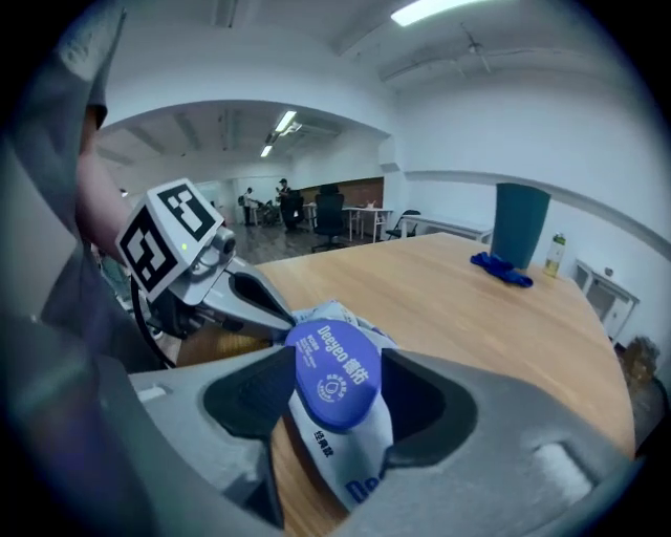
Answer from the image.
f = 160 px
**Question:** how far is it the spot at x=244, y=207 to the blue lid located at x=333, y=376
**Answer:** 635.2cm or so.

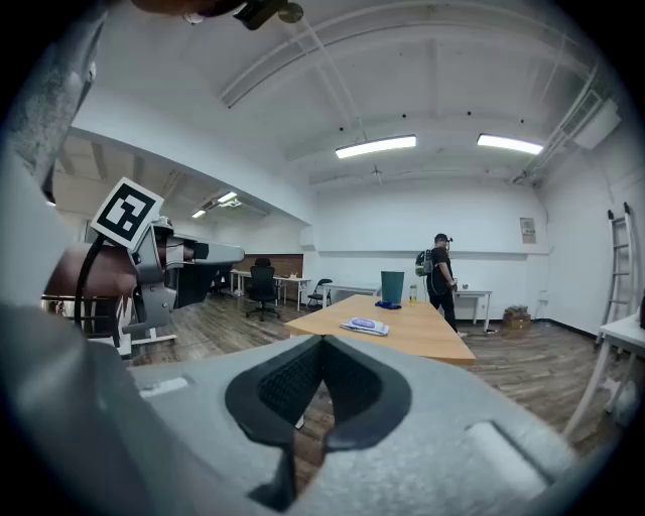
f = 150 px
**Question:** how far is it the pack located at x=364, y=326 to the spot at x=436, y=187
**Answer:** 352.6cm or so.

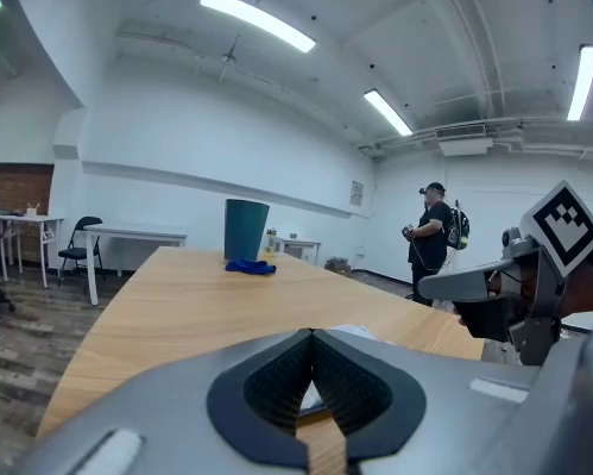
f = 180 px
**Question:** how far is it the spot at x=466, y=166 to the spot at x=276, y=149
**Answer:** 376.9cm or so.

